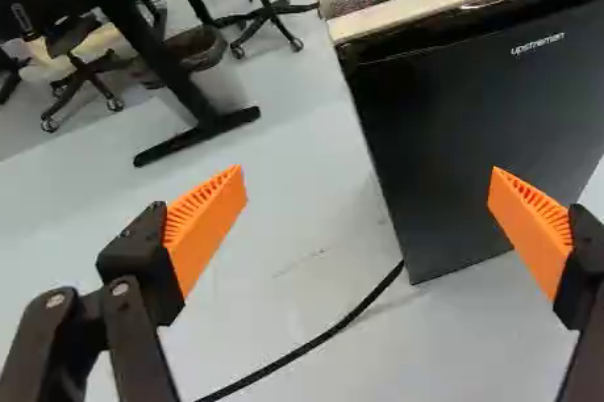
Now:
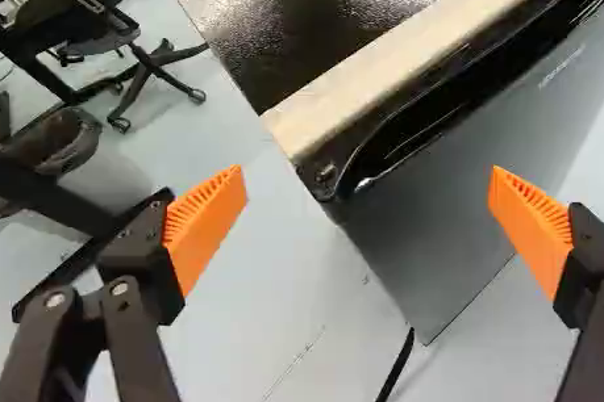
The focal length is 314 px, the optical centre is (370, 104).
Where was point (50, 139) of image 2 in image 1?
[192, 45]
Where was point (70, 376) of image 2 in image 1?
on the gripper
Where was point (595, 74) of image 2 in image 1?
[591, 71]
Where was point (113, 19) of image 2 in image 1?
out of view
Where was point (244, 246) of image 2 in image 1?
[298, 165]
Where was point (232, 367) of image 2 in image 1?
[265, 242]
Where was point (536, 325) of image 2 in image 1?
[513, 308]
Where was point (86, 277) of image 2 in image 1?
[187, 151]
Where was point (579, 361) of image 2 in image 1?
on the gripper
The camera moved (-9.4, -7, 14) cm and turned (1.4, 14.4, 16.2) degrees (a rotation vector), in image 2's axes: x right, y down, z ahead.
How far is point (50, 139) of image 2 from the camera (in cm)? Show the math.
In image 1: (192, 45)
Lens distortion: too large to triangulate
Depth by eye ≈ 98.9 cm
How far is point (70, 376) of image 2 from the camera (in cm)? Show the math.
In image 1: it moves with the camera, so can't triangulate
Depth by eye ≈ 8.9 cm
